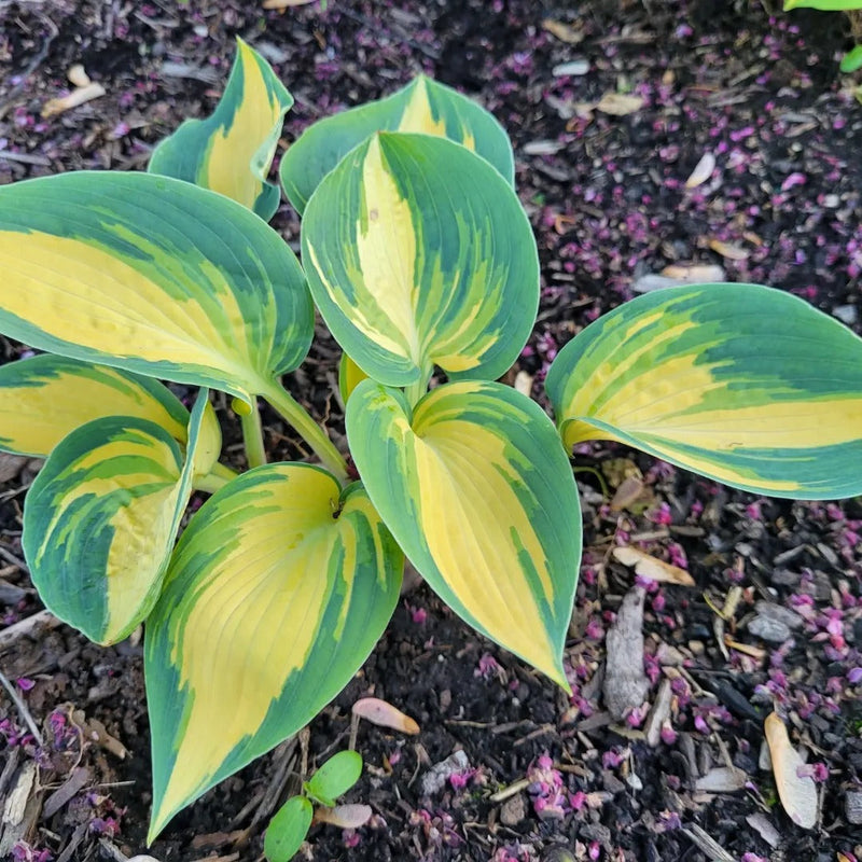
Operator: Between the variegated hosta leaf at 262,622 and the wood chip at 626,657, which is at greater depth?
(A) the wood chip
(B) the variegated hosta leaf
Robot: (A)
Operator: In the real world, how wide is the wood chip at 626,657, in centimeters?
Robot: 1.3 cm
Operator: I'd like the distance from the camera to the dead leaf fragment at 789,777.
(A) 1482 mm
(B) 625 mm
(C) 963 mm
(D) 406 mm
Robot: (D)
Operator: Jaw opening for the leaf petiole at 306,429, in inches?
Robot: 0.3 in
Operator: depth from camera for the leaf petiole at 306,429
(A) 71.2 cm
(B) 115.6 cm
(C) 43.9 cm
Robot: (C)
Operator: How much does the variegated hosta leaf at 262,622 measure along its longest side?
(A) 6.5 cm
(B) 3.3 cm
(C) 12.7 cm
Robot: (C)
